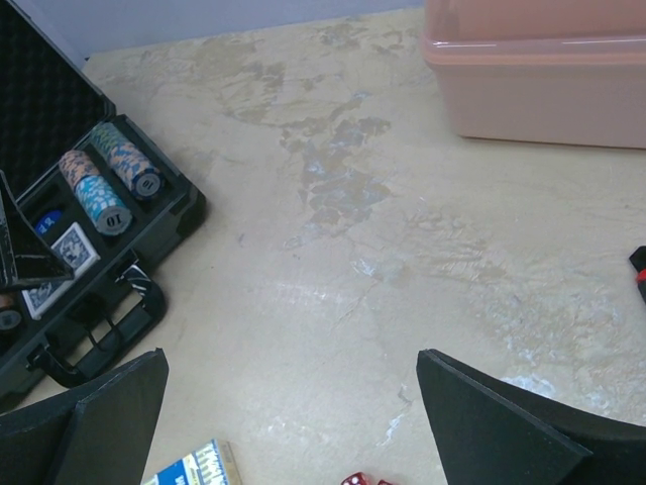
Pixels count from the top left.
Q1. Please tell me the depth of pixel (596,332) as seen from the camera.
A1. 313 millimetres

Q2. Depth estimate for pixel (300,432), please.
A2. 346 millimetres

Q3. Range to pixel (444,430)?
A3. 121 millimetres

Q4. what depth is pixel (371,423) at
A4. 332 millimetres

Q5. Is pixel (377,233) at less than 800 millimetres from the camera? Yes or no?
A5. Yes

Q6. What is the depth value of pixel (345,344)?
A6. 369 millimetres

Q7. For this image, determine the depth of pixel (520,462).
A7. 82 millimetres

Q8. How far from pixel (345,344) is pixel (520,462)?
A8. 291 millimetres

